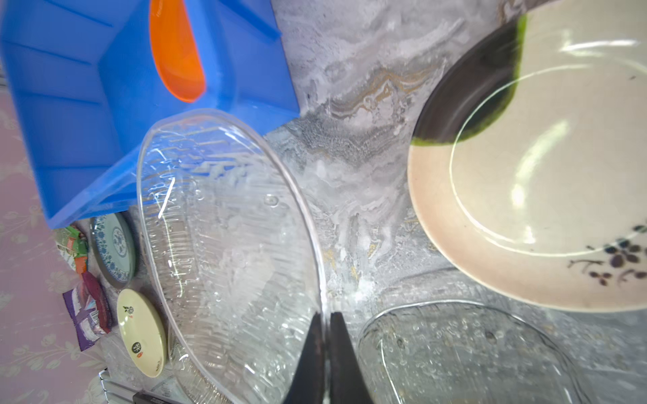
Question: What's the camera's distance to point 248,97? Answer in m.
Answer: Looks like 0.139m.

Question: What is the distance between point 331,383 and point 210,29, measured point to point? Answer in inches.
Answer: Roughly 6.0in in a straight line.

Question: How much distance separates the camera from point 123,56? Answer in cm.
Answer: Estimated at 32.0cm.

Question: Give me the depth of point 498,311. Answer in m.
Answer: Approximately 0.157m.

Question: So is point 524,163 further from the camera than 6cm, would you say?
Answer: yep

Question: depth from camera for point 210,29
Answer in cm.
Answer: 11.6cm from the camera.

